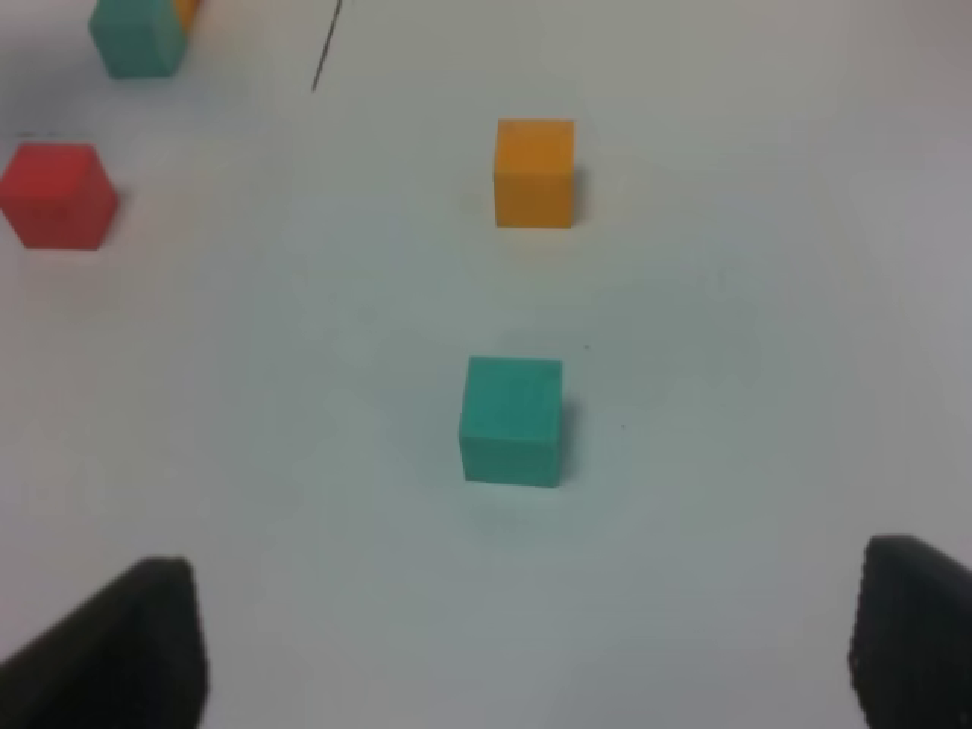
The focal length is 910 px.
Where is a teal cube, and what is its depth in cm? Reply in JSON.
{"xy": [511, 401], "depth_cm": 37.4}
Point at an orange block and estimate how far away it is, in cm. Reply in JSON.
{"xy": [535, 148], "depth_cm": 46.3}
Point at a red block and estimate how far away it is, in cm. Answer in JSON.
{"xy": [58, 201], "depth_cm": 46.4}
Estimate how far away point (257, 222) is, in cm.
50.3
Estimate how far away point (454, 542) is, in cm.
37.7
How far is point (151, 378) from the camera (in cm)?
44.1
